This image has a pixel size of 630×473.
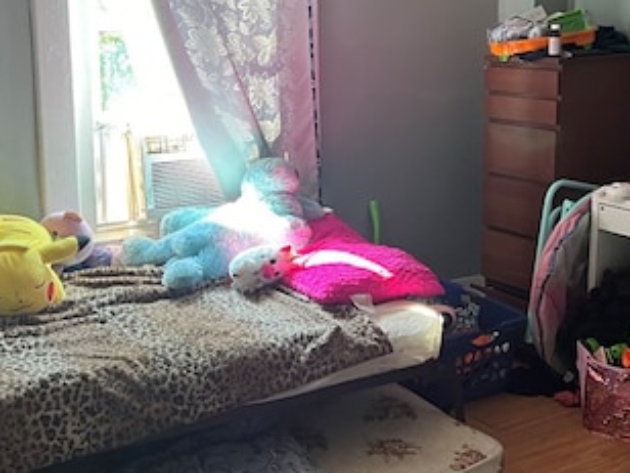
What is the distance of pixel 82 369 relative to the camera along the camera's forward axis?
89.9 inches

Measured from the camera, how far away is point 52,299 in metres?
2.71

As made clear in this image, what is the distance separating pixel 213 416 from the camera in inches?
94.4

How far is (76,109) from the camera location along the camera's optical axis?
10.3ft

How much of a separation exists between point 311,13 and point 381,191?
2.54 ft

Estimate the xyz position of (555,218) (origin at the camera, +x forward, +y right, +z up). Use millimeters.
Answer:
(3387, 865, 65)

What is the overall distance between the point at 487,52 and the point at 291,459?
2.10m

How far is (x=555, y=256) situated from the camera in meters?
3.24

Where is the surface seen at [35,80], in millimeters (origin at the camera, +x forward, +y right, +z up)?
(3027, -866, 487)

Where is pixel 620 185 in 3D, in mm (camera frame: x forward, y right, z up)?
(3225, 1056, 175)

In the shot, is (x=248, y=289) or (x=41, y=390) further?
(x=248, y=289)

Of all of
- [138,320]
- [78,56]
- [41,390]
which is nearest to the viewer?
[41,390]

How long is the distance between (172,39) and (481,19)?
1.40 metres

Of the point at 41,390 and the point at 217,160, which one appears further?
the point at 217,160

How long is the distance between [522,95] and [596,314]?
870 millimetres

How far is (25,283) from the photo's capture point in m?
2.64

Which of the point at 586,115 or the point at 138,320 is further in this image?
the point at 586,115

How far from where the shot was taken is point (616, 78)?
11.4ft

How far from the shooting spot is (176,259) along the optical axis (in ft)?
9.95

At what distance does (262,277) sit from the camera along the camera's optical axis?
2888 mm

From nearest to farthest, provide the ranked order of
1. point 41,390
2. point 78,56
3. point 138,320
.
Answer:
point 41,390 < point 138,320 < point 78,56

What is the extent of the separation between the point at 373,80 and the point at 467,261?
93 cm

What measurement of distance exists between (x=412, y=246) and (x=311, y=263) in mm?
1042
